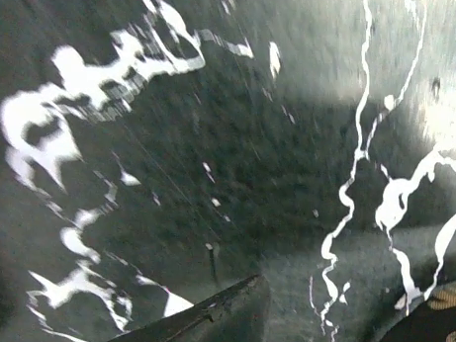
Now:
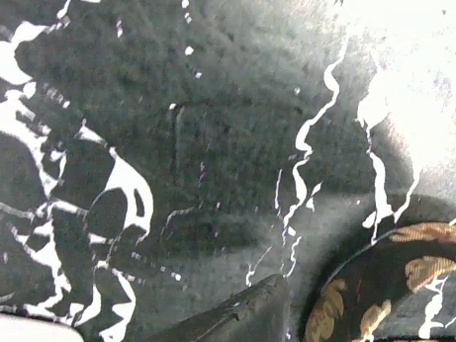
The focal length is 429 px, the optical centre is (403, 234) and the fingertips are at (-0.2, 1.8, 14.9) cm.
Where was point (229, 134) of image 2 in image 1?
[261, 258]
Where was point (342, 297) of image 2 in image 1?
out of view
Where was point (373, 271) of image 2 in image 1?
out of view
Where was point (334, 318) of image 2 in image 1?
out of view
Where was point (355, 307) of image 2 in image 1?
out of view
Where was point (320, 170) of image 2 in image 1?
[348, 271]
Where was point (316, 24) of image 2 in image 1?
[324, 157]
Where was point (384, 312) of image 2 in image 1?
out of view
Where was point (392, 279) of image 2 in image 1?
out of view
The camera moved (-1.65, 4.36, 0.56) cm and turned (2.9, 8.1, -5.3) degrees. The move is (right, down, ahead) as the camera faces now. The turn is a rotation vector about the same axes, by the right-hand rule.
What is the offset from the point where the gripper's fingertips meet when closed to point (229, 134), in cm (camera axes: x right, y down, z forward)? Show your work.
Same point in image 1: (261, 258)
Lens distortion: small
With the camera's turn undone = (261, 258) rotated by (-2.9, -8.1, 5.3) degrees = (187, 265)
Disparity in y = 265 - 134 = 131 px
Pixels from centre = 265 - 234 = 31 px
Depth = (focal length * move down - pixels from centre * move ahead) / disparity = (429 * 4.36 - 31 * 0.56) / 131 = (1870.44 - 17.36) / 131 = 1853.08 / 131 = 14.1 cm
Right of the camera = (x - centre x) * depth / focal length = (229 - 403) * 14.1 / 429 = -5.7 cm
Down from the camera = (y - centre y) * depth / focal length = (134 - 234) * 14.1 / 429 = -3.3 cm
Offset = (right, down, depth) - fingertips = (-5.7, -3.3, 14.1) - (-0.2, 1.8, 14.9) = (-5.5, -5.1, -0.8) cm
If I closed now, would that point be between the fingertips? no
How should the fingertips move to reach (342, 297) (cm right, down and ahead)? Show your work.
Same point in image 1: out of view, so can't triangulate
Depth by eye ≈ 17.3 cm
Right of the camera = (x - centre x) * depth / focal length = (342 - 403) * 17.3 / 429 = -2.5 cm
Down from the camera = (y - centre y) * depth / focal length = (297 - 234) * 17.3 / 429 = 2.5 cm
Offset = (right, down, depth) - fingertips = (-2.5, 2.5, 17.3) - (-0.2, 1.8, 14.9) = (-2.3, 0.7, 2.4) cm
If I closed now, would that point be between the fingertips? no
